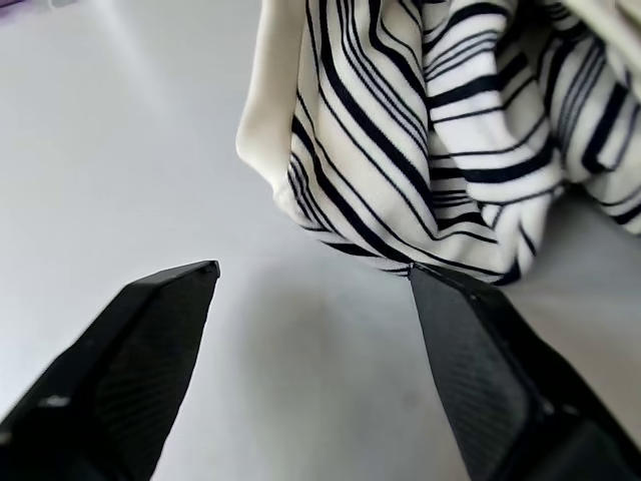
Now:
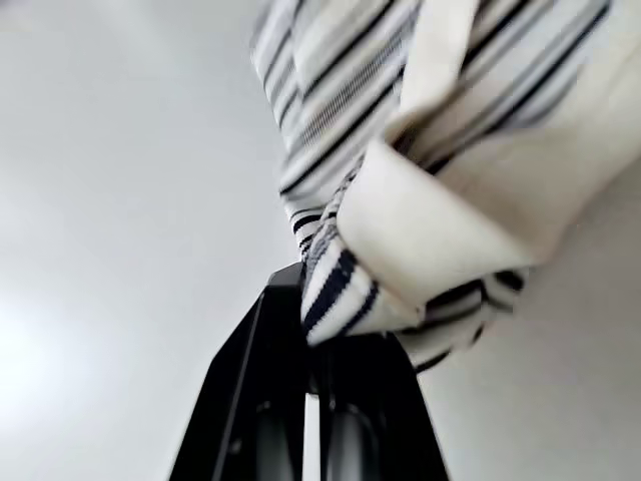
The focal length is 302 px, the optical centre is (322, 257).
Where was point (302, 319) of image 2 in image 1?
moved
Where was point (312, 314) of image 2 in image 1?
on the gripper
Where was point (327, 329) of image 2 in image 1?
moved
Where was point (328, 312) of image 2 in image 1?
moved
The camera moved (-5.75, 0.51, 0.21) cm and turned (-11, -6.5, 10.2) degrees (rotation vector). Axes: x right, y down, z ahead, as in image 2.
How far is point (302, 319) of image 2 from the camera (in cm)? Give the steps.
Same point in image 1: it moved, so can't triangulate
Depth by eye ~ 6.4 cm
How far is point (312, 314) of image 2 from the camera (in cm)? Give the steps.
Same point in image 1: it moves with the camera, so can't triangulate
Depth by eye ~ 6.2 cm
